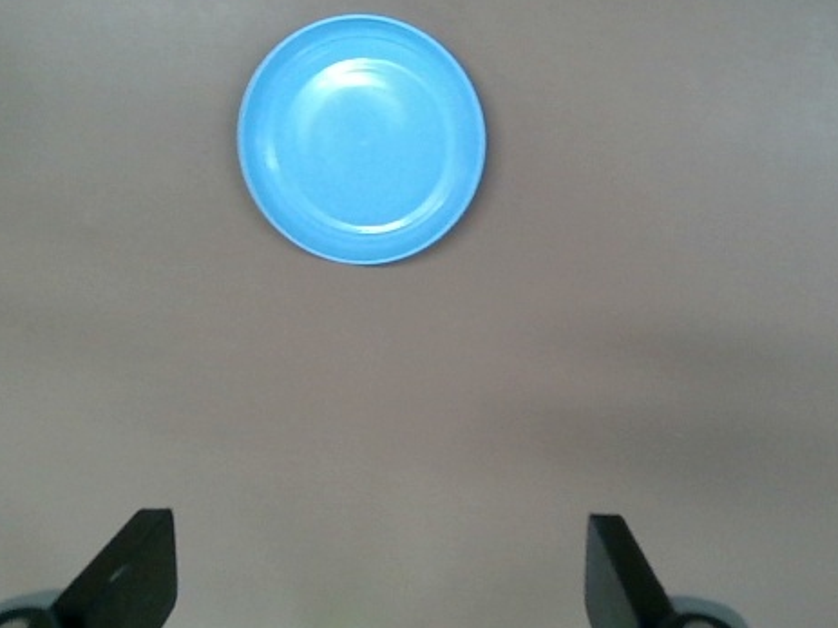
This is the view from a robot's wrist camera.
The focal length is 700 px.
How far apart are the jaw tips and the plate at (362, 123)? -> I estimate 447mm.
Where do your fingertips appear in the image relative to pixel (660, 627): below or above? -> The fingertips appear above pixel (660, 627) in the image.
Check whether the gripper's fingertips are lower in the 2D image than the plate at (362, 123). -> Yes.
